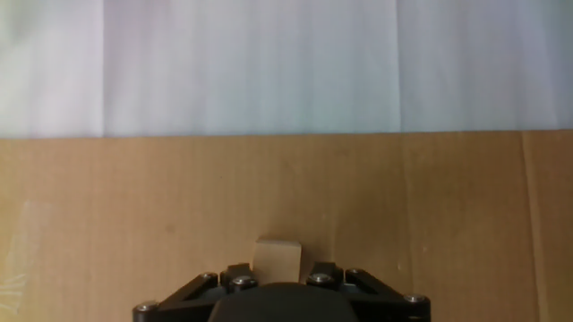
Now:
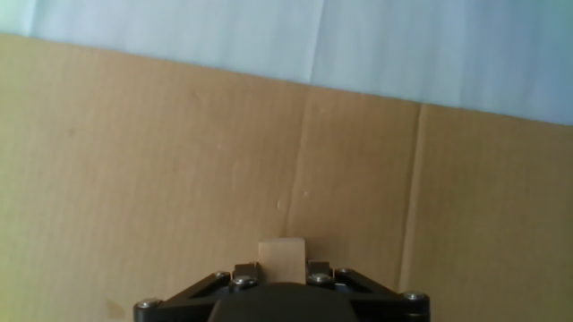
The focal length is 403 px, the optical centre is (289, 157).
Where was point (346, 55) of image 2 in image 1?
[432, 95]
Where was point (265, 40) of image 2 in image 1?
[345, 95]
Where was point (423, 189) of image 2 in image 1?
[544, 221]
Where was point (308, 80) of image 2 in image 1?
[399, 128]
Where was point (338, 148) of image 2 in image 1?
[447, 193]
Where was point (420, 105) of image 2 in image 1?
[520, 133]
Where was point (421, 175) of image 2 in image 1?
[539, 207]
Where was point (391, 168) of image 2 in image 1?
[507, 205]
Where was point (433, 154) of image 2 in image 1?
[546, 182]
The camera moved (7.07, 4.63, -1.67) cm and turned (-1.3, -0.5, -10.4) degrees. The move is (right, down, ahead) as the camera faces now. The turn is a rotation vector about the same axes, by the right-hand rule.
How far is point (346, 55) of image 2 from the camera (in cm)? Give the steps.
Match in image 1: (432, 95)
Lens distortion: small
Without the rotation = (432, 95) rotated by (1.3, 0.5, 10.4) degrees = (446, 113)
Disparity in x = 446 − 346 = 100 px
Pixels from centre = 446 − 289 = 157 px
Depth = (focal length × move right − pixels from centre × move ahead) / disparity = (403 × 7.07 − 157 × (-1.67)) / 100 = (2849.21 − (-262.19)) / 100 = 3111.4 / 100 = 31.1 cm
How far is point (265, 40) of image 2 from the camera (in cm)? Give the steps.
Match in image 1: (345, 95)
Lens distortion: small
Without the rotation = (345, 95) rotated by (1.3, 0.5, 10.4) degrees = (360, 97)
Disparity in x = 360 − 265 = 95 px
Pixels from centre = 360 − 289 = 71 px
Depth = (focal length × move right − pixels from centre × move ahead) / disparity = (403 × 7.07 − 71 × (-1.67)) / 95 = (2849.21 − (-118.57)) / 95 = 2967.78 / 95 = 31.2 cm
